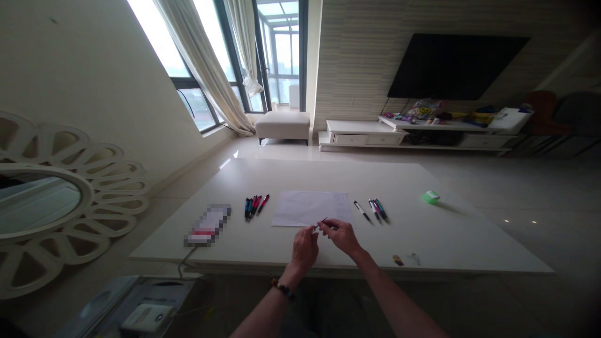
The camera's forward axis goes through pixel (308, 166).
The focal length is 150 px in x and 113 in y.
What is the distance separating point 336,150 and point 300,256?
167.1 cm

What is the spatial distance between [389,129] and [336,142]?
65.5cm

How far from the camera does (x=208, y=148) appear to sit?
5.643 feet

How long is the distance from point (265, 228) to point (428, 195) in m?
0.68

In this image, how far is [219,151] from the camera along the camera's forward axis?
77.59 inches

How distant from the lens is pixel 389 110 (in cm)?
197.4

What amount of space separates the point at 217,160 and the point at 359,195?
197.6cm

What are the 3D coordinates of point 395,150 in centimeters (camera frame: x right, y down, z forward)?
(112.5, -27.9, 191.7)

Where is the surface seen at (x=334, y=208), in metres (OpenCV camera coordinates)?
(0.106, 0.223, 0.596)

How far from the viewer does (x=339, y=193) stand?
2.220 feet

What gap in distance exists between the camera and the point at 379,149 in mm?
1843

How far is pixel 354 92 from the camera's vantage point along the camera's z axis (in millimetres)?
1832

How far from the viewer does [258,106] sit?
2942mm

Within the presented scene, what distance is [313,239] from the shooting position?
42.1cm

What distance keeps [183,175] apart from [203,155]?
34.4cm

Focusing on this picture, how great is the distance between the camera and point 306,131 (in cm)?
188.9

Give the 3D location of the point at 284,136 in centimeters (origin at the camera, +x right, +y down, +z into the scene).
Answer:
(-29.3, -49.3, 184.8)
